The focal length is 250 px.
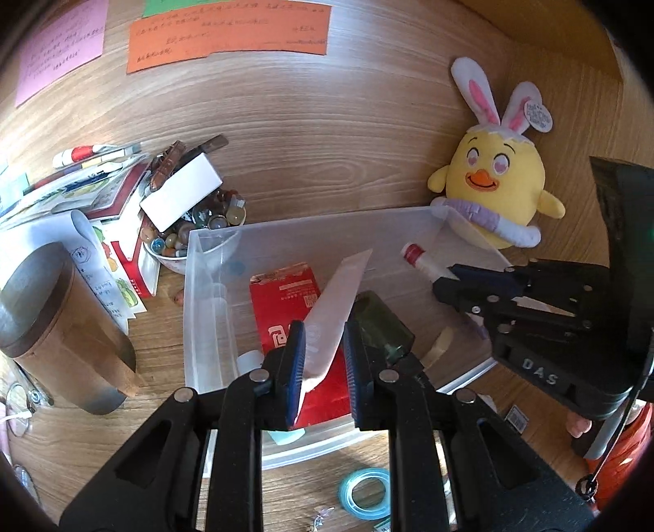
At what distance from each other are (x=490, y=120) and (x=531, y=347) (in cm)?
33.7

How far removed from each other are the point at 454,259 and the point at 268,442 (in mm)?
247

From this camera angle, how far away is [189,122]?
198 mm

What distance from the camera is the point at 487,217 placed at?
9.79 inches

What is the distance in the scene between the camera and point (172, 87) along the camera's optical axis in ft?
0.544

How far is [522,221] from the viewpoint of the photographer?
247mm

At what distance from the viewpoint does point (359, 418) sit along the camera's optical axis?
6.5 centimetres

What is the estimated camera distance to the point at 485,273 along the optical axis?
0.148 m

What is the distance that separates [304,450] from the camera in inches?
3.17

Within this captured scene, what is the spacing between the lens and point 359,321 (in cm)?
17.7

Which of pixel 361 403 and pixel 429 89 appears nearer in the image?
pixel 361 403

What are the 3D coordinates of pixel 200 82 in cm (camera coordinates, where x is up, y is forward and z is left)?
(17.9, 17.5, 12.5)

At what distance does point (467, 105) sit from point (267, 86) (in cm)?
29.5

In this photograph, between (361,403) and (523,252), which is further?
(523,252)

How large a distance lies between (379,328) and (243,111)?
24.1 centimetres

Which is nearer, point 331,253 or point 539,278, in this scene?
point 539,278

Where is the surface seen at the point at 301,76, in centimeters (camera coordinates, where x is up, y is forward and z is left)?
(19.8, 20.9, 2.7)

